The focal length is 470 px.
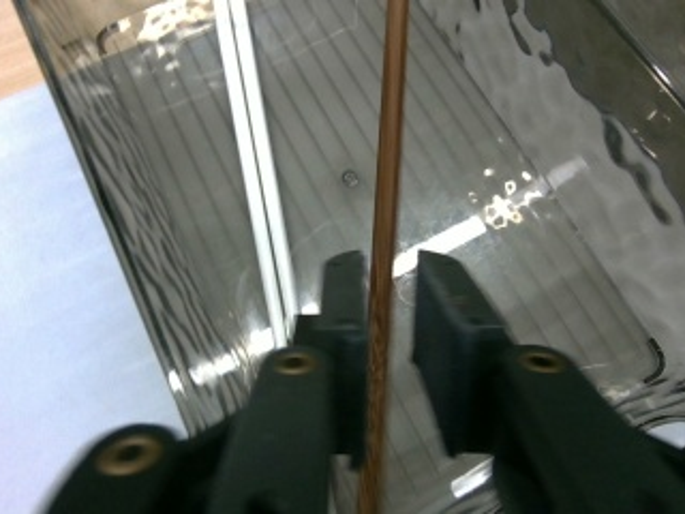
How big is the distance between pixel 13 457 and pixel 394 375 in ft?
0.471

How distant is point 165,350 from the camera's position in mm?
94

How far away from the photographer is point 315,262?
18.9cm

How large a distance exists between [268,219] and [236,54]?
0.270 ft

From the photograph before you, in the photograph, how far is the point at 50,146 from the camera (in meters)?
0.210

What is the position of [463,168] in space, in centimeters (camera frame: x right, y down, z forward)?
(5.3, -3.9, 20.1)

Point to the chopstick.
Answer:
(384, 215)

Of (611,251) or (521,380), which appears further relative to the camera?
(611,251)

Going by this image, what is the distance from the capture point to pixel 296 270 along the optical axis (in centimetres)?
18.7

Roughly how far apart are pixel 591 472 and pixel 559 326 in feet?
0.475

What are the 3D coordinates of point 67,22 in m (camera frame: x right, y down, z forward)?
(-0.118, -0.100, 0.200)

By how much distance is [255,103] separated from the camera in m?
0.204

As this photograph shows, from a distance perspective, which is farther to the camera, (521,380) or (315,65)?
(315,65)

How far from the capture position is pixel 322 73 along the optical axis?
21.6 centimetres

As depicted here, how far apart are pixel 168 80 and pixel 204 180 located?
0.056m

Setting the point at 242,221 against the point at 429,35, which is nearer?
the point at 242,221

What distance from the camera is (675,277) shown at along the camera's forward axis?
186mm

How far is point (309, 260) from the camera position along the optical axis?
0.621 ft
